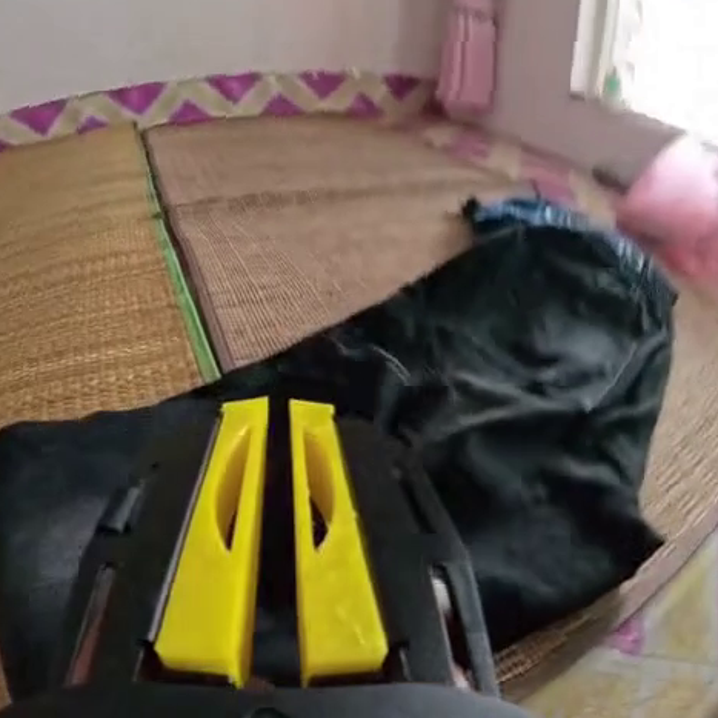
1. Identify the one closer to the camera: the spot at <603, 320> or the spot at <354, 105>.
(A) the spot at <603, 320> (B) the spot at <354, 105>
A
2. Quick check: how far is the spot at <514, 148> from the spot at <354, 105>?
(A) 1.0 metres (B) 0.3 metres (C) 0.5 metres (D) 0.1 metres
A
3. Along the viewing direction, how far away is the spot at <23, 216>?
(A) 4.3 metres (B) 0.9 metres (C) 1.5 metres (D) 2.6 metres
B
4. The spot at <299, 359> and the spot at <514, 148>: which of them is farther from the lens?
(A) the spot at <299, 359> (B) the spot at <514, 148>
B
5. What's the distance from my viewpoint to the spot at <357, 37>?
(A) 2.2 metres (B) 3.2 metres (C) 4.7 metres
A
